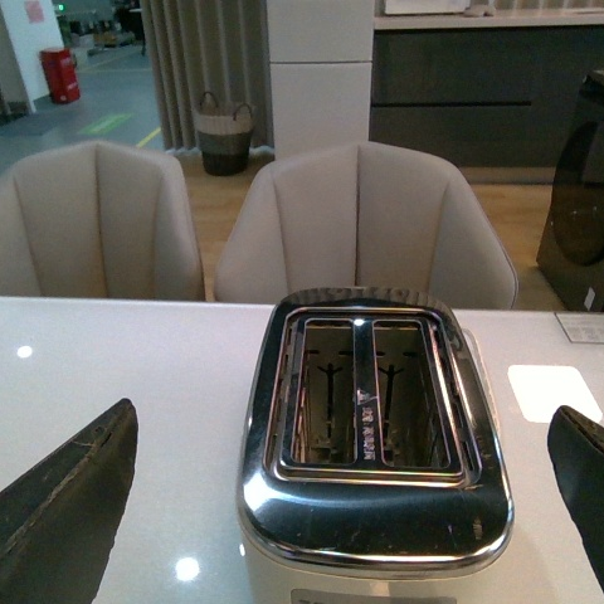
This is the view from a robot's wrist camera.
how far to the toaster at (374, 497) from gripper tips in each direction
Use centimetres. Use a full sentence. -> For the jaws to reach the toaster at (374, 497), they need to travel 3.0 centimetres right, 14.7 centimetres down and 10.1 centimetres forward.
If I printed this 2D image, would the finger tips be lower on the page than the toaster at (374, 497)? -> No.
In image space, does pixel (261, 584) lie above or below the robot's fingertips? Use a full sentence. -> In the picture, pixel (261, 584) is below the robot's fingertips.
